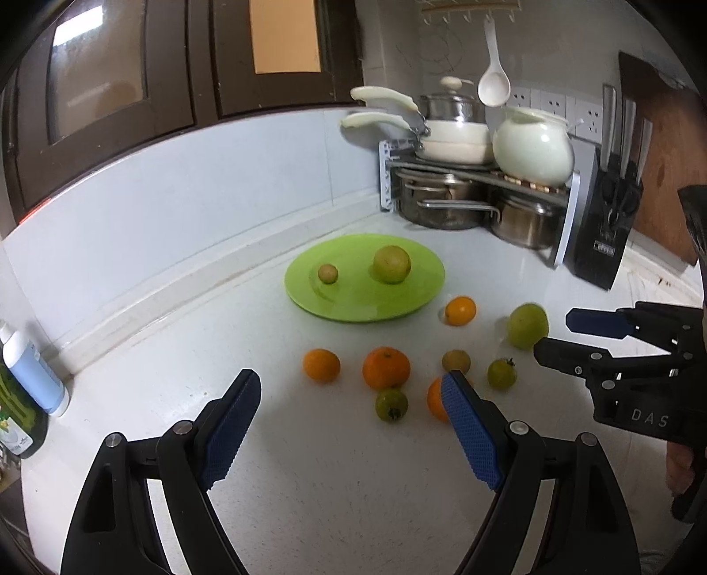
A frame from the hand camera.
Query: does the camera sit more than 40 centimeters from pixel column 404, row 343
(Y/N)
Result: N
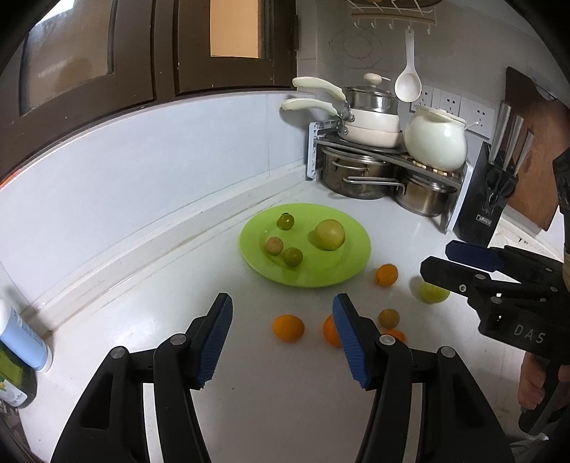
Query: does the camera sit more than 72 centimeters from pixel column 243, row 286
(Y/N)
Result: N
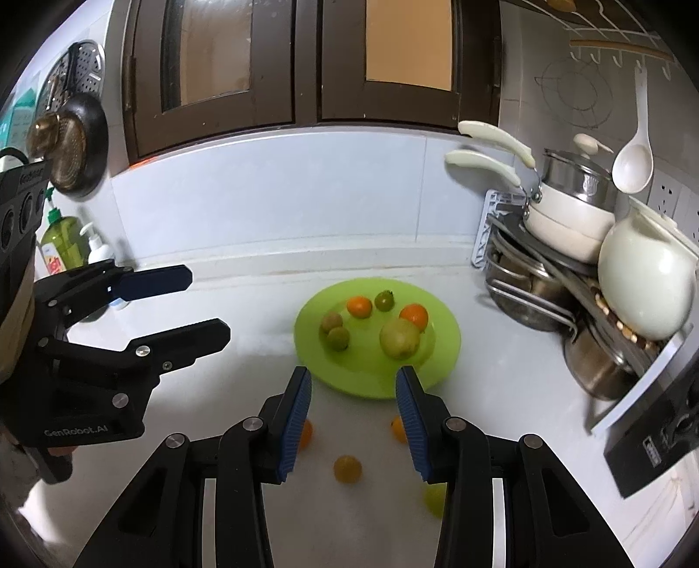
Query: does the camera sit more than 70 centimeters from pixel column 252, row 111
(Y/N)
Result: N
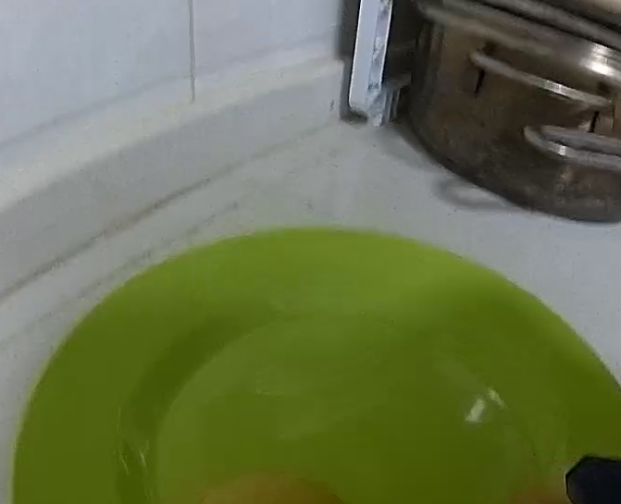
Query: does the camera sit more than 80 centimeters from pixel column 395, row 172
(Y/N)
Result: N
